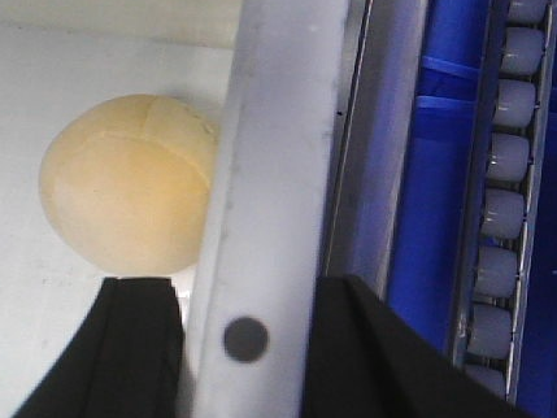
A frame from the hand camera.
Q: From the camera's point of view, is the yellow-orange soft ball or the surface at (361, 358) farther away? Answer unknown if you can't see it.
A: yellow-orange soft ball
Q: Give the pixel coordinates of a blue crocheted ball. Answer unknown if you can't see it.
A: unknown
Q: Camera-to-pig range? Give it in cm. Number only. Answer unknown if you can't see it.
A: unknown
